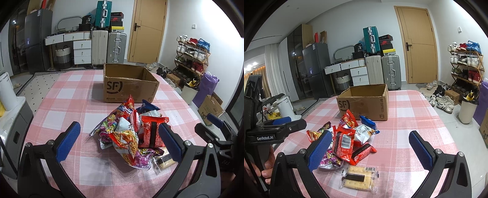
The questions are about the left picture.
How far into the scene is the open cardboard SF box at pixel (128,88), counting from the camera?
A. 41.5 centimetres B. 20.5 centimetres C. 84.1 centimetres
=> A
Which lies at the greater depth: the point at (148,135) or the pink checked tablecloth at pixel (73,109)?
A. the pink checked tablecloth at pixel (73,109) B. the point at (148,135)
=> A
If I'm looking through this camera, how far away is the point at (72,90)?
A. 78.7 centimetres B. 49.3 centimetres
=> B
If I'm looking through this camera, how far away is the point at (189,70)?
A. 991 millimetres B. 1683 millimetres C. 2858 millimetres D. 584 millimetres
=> B
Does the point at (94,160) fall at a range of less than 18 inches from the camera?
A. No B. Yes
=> B
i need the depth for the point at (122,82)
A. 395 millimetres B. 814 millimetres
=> A
